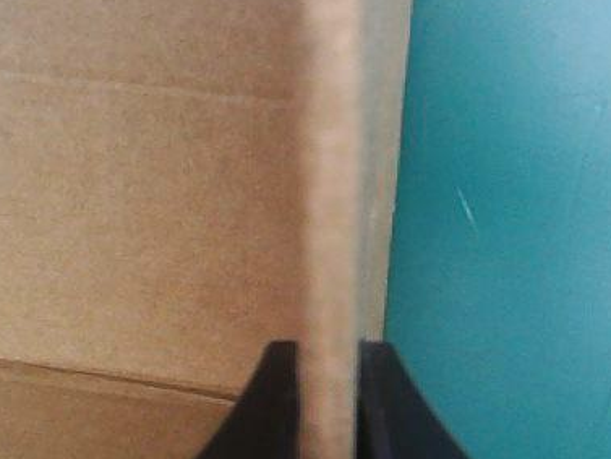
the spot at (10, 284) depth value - 0.196 metres
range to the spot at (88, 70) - 0.177 metres
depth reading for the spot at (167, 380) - 0.195 metres
